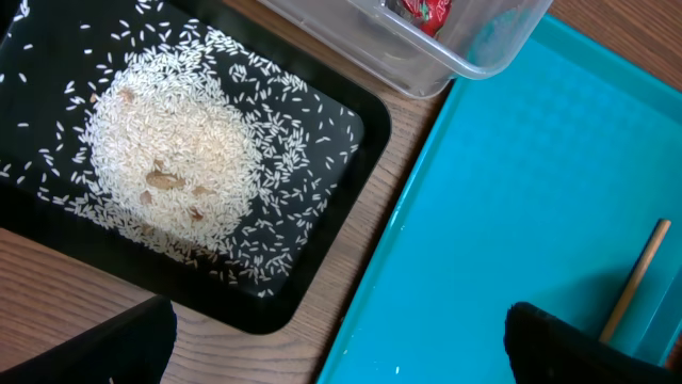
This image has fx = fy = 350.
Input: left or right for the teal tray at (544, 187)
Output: Hmm, right.
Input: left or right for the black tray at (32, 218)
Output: Hmm, left.
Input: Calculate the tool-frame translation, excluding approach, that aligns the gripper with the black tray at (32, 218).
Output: Go 21.3 cm left and 4.7 cm down.
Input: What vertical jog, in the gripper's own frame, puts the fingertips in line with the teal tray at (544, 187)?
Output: Shift 5.4 cm down.
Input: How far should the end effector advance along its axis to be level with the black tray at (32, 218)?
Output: Approx. 13.2 cm.
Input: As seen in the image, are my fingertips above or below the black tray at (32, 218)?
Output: The fingertips appear below the black tray at (32, 218) in the image.
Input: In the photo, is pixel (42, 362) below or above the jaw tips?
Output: Pixel (42, 362) appears below the jaw tips in the photo.
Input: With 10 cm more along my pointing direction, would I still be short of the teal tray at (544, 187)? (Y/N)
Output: Y
